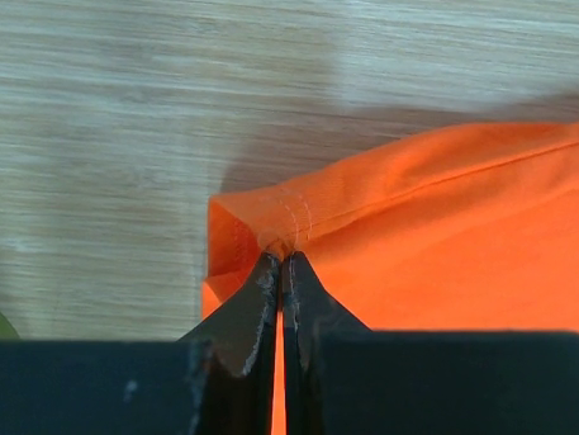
Question: How far is point <478, 190> from where the picture was taken? Roughly is fine.
Answer: 0.20 metres

Question: Looking at this photo, what's the depth of point <570, 3>? Roughly is fine.
Answer: 0.18 metres

Question: Which object has the greater depth, point <455, 409> or point <292, 149>?
Answer: point <292, 149>

Question: From the camera, how far is point <373, 246>? Roughly is fine.
Answer: 0.21 metres

Question: Need depth of point <364, 278> from the camera. Roughly is fine.
Answer: 0.22 metres

